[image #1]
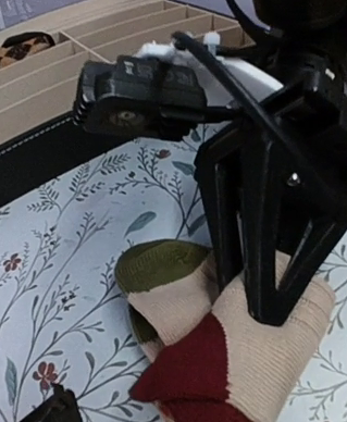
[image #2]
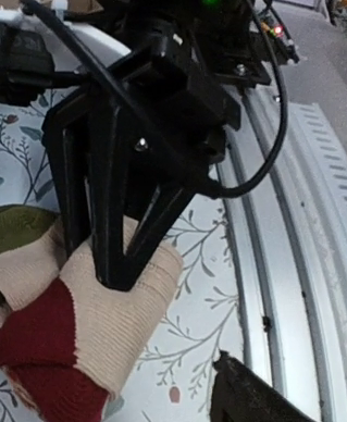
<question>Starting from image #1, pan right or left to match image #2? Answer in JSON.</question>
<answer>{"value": "right"}</answer>
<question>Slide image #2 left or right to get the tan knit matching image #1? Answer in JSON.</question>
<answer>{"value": "right"}</answer>
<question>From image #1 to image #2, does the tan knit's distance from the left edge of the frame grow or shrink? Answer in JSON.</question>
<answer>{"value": "shrink"}</answer>
